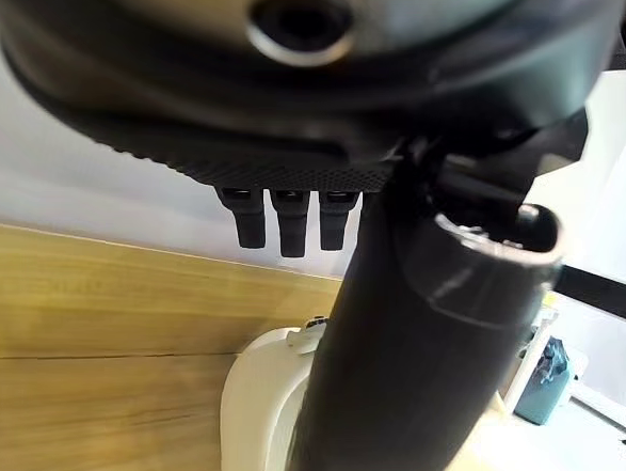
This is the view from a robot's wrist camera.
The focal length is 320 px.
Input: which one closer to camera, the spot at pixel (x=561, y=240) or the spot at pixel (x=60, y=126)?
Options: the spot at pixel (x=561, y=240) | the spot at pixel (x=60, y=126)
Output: the spot at pixel (x=561, y=240)
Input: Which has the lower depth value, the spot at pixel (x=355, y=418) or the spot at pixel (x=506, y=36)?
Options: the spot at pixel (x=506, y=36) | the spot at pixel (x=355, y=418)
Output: the spot at pixel (x=506, y=36)
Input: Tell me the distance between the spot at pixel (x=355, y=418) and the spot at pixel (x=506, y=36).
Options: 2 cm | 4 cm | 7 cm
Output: 7 cm
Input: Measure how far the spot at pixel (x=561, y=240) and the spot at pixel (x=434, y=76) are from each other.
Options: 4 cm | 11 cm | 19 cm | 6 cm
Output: 4 cm
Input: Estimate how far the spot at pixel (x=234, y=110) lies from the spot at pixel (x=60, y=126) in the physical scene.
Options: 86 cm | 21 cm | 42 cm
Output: 21 cm
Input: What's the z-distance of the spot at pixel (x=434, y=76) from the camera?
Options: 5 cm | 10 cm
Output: 5 cm
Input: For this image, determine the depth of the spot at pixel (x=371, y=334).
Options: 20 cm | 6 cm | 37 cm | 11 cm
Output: 6 cm
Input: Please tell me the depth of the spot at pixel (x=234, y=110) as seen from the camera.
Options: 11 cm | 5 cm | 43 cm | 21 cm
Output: 5 cm
